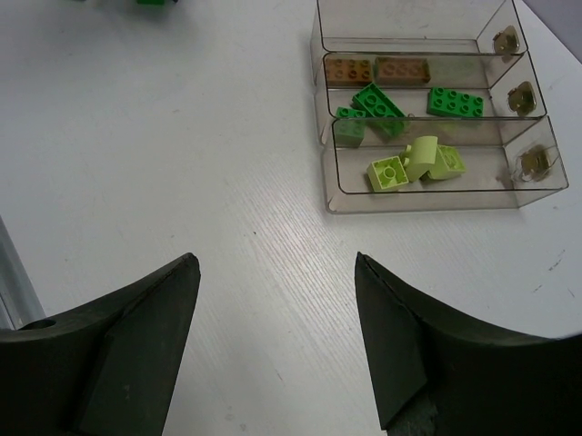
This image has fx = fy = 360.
If the hand sits mid-frame, which side of it, right or left, has more room to spare because of the bright green lego at 386,173? Return JSON. -> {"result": "left"}
Trimming the picture strip by strip from its top, does the bright green lego at 386,173 survive longer than the orange-brown lego at 406,72? Return JSON. -> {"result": "yes"}
If a curtain were drawn across the photo starting from the left edge, would the orange-brown lego at 406,72 be hidden before the centre is? Return JSON. -> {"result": "no"}
